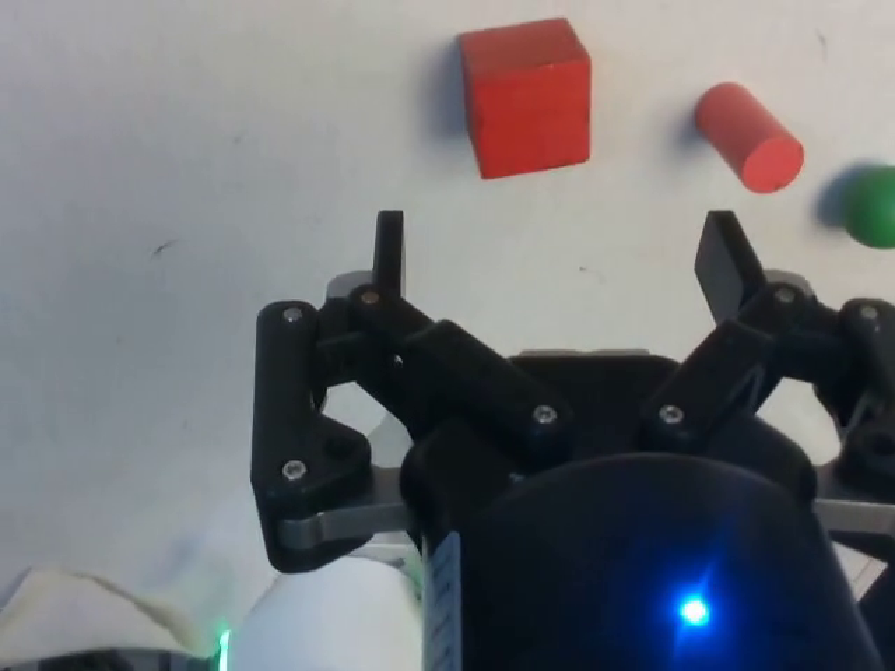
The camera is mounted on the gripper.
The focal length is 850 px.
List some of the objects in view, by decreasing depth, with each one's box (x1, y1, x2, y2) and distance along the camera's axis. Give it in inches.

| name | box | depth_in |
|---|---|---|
| red cylinder | [695, 82, 804, 193] | 14.8 |
| red cube | [460, 18, 592, 179] | 13.9 |

